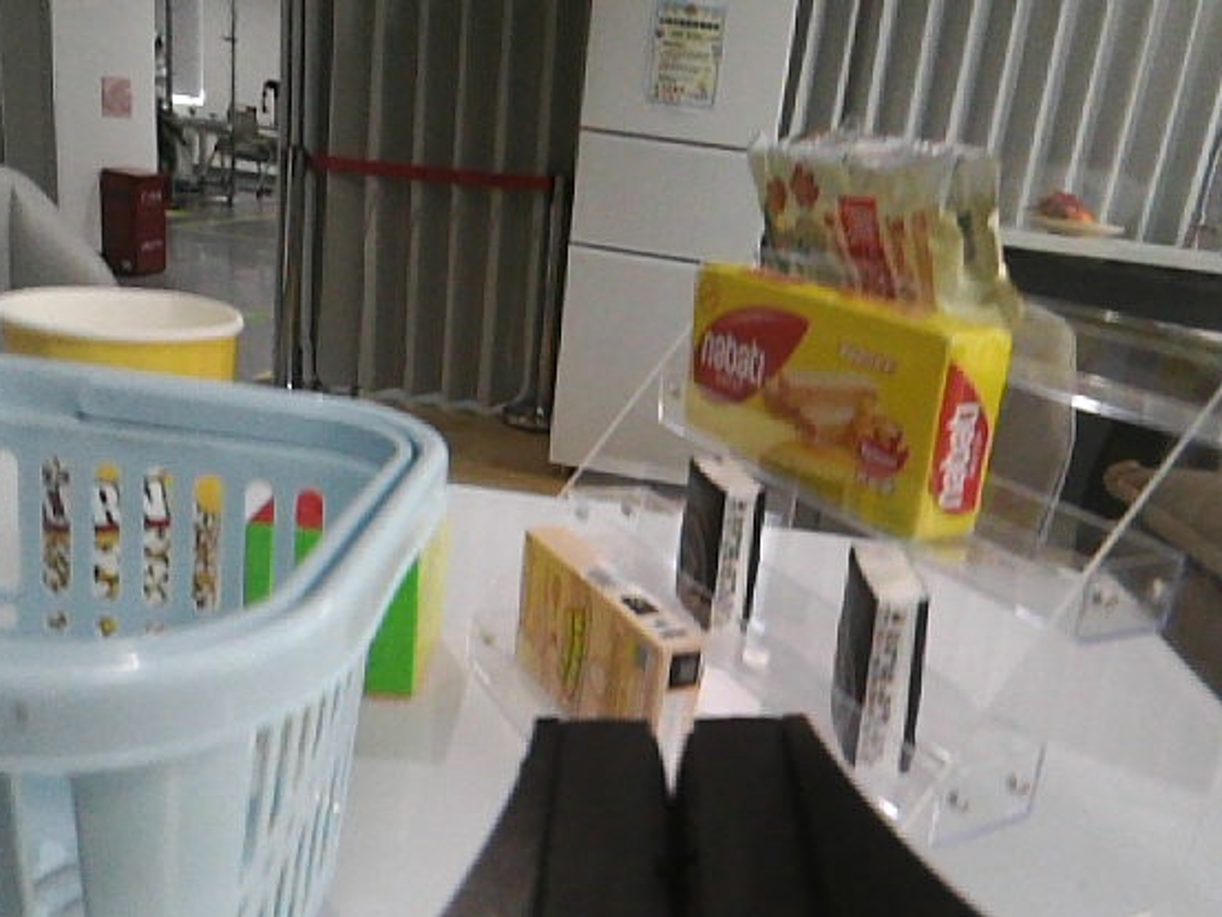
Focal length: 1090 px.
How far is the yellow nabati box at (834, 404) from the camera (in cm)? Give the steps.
Real size ~ 9.6 cm
Endpoints: (814, 492), (860, 296)
Size in pixels = sqrt((860 - 814)**2 + (492 - 296)**2) = 201 px
Depth = focal length * real size / size in pixels = 1090 * 9.6 / 201 = 52.1 cm
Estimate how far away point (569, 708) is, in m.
0.567
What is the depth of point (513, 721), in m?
0.578
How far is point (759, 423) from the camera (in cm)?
56.4
